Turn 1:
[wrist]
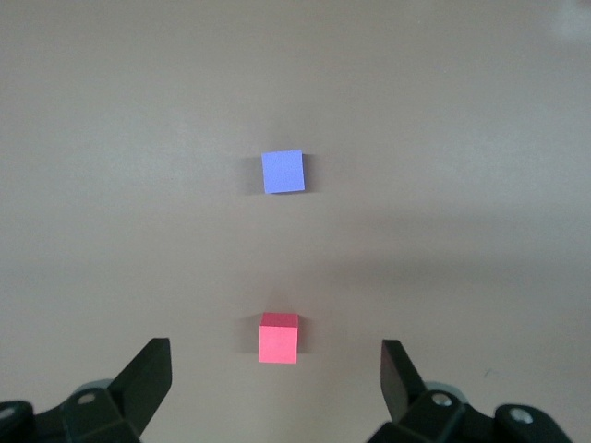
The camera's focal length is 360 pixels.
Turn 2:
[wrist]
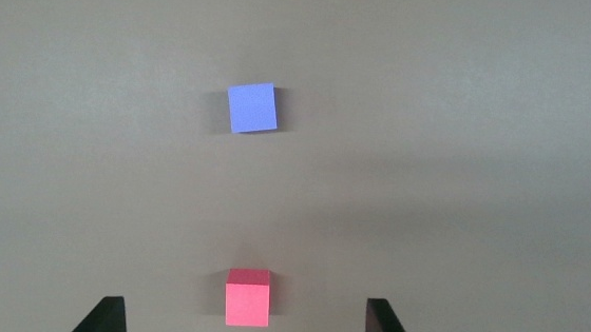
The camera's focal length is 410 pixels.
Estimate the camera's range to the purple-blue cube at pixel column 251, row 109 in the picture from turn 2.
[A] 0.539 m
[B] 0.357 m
[A]
